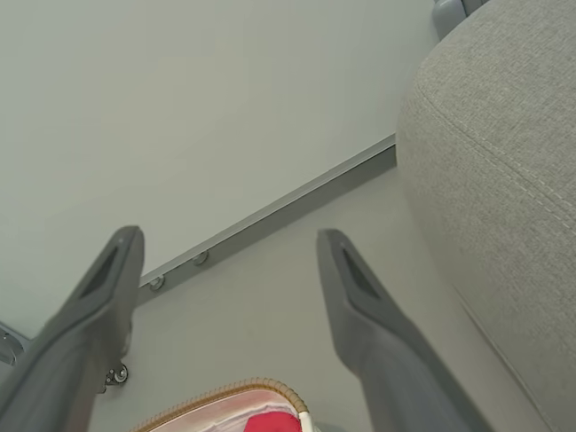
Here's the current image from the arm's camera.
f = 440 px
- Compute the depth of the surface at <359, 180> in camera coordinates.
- ~80.3cm
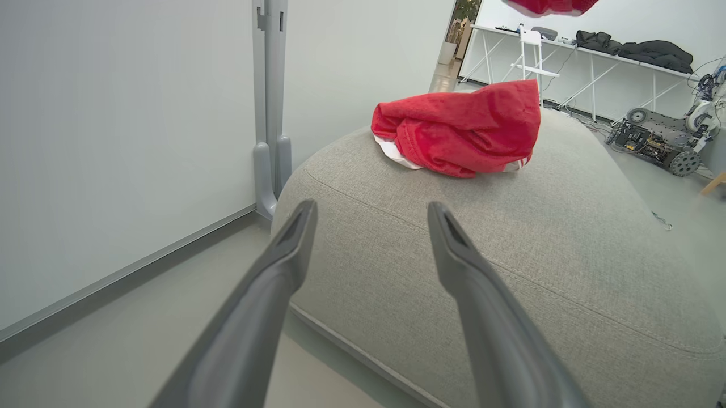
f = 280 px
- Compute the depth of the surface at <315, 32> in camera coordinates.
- ~61.8cm
